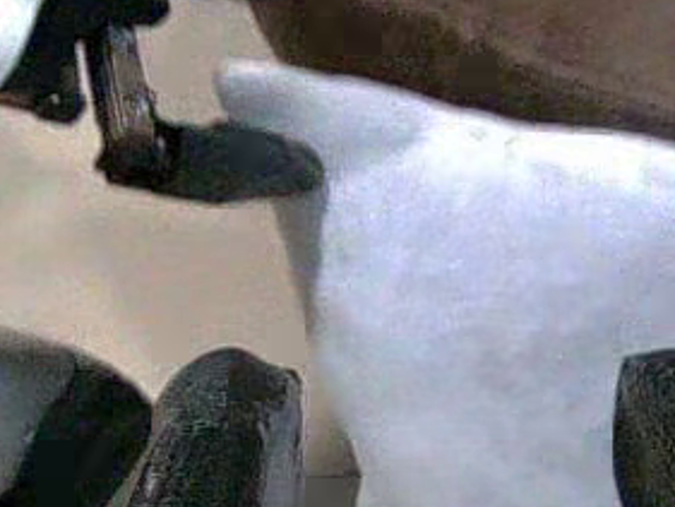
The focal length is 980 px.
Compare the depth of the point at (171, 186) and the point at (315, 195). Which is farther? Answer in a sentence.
Between the point at (171, 186) and the point at (315, 195), the greater distance from the camera belongs to the point at (315, 195).
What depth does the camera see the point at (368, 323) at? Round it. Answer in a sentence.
The distance from the camera to the point at (368, 323) is 32 cm.
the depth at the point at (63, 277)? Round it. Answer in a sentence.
The depth at the point at (63, 277) is 74 cm.
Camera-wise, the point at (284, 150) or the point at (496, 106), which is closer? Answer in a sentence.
Of the point at (496, 106) and the point at (284, 150), the one nearer the lens is the point at (284, 150).
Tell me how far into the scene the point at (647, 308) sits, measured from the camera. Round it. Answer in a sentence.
The point at (647, 308) has a depth from the camera of 27 cm.
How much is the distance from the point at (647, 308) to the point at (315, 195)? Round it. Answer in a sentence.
Measured in 3D, the distance from the point at (647, 308) to the point at (315, 195) is 11 cm.
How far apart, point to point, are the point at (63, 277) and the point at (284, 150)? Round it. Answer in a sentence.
Between the point at (63, 277) and the point at (284, 150), the distance is 49 cm.
